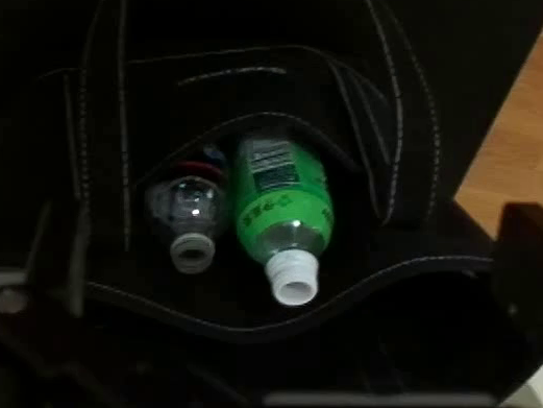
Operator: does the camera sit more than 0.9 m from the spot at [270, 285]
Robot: No.
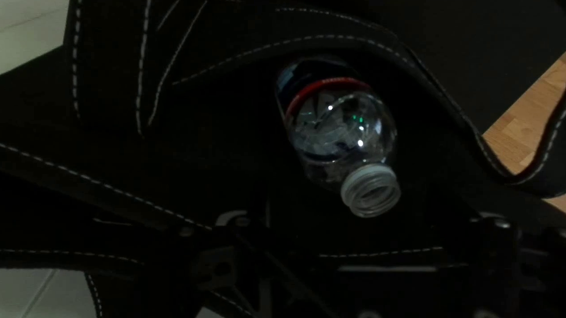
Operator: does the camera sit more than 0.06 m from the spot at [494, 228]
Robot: Yes.
